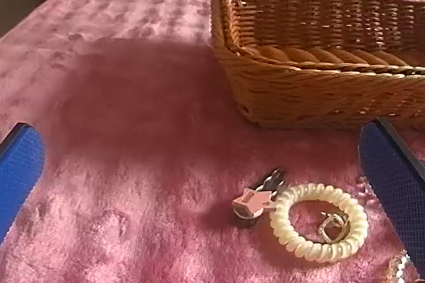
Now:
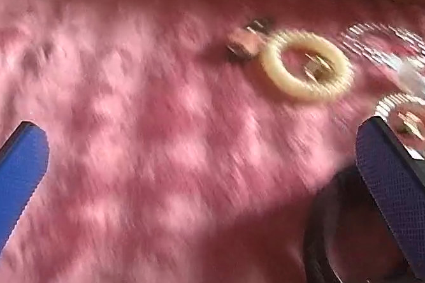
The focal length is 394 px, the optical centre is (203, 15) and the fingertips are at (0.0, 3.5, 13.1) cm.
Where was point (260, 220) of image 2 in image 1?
out of view
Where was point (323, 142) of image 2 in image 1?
out of view
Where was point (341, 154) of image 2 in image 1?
out of view
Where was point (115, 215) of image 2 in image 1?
out of view
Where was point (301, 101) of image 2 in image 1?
[311, 264]
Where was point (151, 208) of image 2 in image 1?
out of view
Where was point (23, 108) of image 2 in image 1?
[15, 270]
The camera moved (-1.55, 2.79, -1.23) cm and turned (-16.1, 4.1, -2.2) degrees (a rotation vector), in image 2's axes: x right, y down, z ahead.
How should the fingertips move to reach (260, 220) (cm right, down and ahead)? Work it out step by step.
Match in image 1: out of view, so can't triangulate
Estimated depth ≈ 14.4 cm
Right of the camera ≈ 2.3 cm
Down from the camera ≈ 8.4 cm
From the fingertips = (right, down, depth) - fingertips = (2.3, 8.4, 14.4) - (0.0, 3.5, 13.1) = (2.3, 4.9, 1.3) cm
Is that point where the fingertips would close? no
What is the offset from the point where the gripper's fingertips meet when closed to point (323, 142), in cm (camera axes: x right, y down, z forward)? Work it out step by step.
Match in image 1: out of view, so can't triangulate
Estimated depth ≈ 18.1 cm
Right of the camera ≈ 5.9 cm
Down from the camera ≈ 6.3 cm
From the fingertips = (right, down, depth) - fingertips = (5.9, 6.3, 18.1) - (0.0, 3.5, 13.1) = (5.9, 2.8, 5.0) cm
Is that point where the fingertips would close? no
